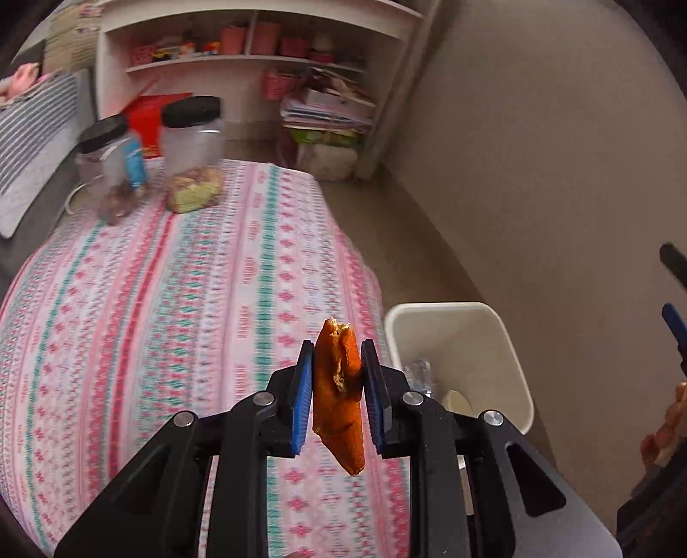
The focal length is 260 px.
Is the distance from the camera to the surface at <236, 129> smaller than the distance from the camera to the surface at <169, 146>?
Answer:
no
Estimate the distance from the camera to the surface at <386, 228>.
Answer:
90.1 centimeters
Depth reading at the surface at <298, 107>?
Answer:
73.8 centimeters
